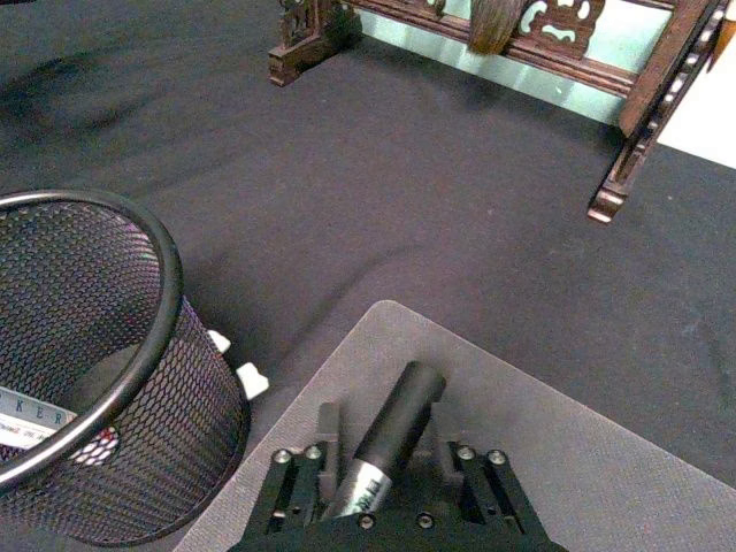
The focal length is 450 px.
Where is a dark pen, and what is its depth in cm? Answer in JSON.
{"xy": [397, 427], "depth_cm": 17.3}
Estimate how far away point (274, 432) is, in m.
0.187
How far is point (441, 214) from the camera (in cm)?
26.5
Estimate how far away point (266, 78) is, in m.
0.357
